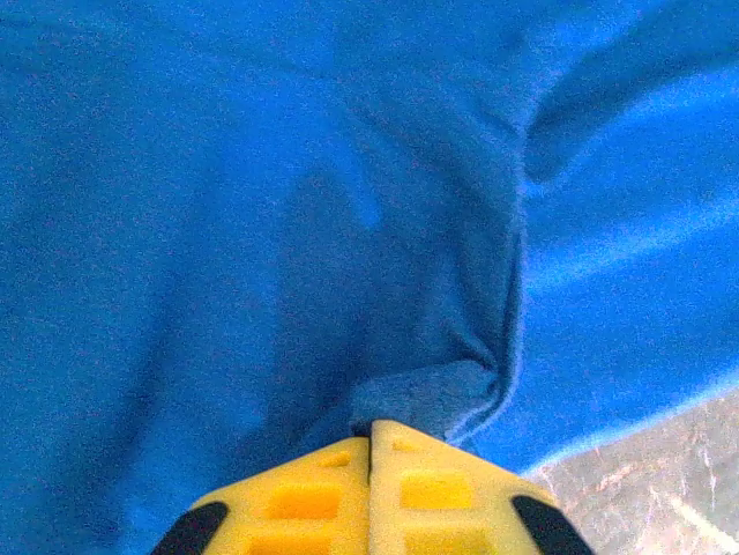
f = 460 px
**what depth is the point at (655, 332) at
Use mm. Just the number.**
151

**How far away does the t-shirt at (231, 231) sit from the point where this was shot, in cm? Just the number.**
10.9

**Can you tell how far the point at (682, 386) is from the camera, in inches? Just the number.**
6.1

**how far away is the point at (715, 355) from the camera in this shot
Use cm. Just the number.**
15.6

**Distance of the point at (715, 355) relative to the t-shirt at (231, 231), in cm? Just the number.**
16.5

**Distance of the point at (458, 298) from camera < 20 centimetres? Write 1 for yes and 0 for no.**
1

